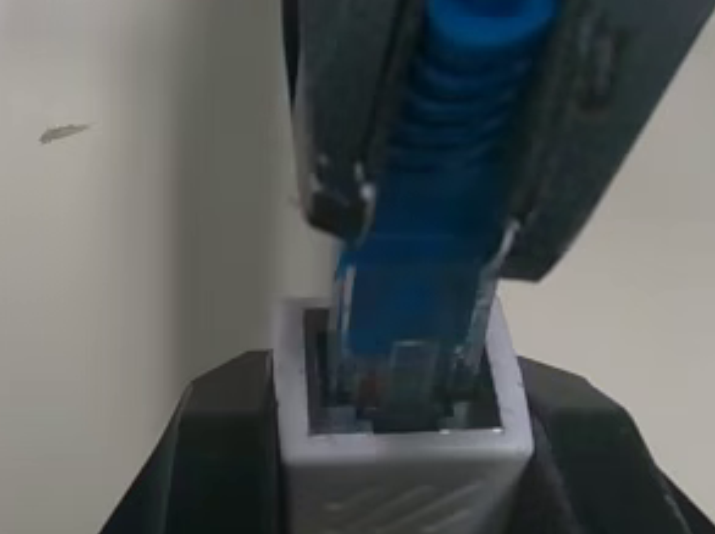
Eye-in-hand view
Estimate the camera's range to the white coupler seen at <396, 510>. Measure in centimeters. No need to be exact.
8 cm from the camera.
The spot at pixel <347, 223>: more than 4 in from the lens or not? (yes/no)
no
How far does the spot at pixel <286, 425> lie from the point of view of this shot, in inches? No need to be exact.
Looks like 3 in.
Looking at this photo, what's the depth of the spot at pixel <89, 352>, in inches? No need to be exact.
I'd say 4 in.
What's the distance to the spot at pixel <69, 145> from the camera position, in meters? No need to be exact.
0.13 m.
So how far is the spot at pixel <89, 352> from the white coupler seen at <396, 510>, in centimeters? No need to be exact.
It comes to 5 cm.
